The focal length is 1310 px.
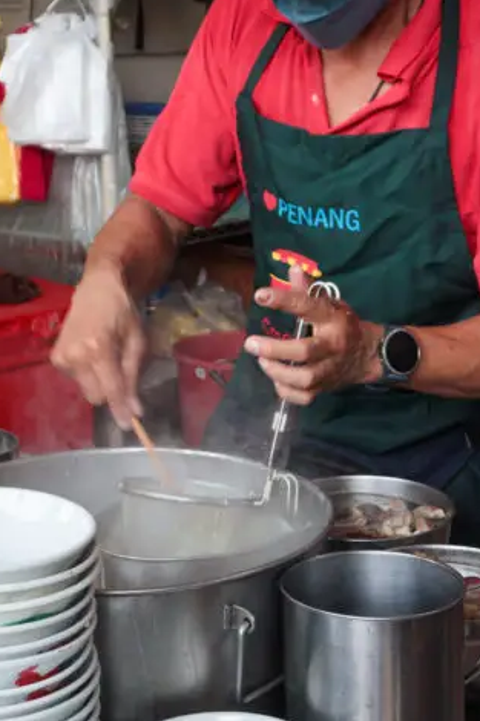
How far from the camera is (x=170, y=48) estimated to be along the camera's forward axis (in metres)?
4.39

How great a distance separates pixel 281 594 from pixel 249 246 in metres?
3.13

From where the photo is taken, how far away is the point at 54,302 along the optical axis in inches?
123

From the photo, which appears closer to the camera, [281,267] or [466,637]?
[466,637]

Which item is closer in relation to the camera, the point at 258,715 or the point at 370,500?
the point at 258,715

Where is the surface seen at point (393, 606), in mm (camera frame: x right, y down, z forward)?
(148, 237, 1272)

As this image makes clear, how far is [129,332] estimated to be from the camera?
167 centimetres

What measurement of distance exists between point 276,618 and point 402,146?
0.86 metres

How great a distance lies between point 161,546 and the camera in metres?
1.35

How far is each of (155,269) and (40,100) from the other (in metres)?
1.45

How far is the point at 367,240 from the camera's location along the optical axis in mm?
1926

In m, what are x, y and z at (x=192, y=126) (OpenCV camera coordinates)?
(-0.08, -0.38, 2.14)

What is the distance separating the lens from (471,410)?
1.96m

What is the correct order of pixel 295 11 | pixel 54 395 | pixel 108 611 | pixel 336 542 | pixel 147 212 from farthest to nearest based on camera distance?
pixel 54 395, pixel 147 212, pixel 295 11, pixel 336 542, pixel 108 611

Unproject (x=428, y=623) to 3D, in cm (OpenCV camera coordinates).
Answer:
(16, 22, 110)

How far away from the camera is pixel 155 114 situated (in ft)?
12.3

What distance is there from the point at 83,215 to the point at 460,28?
187cm

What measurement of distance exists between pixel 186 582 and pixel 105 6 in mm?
2512

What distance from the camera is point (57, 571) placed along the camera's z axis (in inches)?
40.2

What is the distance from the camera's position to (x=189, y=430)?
3.72 metres

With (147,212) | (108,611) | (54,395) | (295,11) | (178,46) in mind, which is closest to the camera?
(108,611)

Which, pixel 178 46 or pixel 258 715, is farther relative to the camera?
pixel 178 46

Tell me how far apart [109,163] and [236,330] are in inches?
27.3
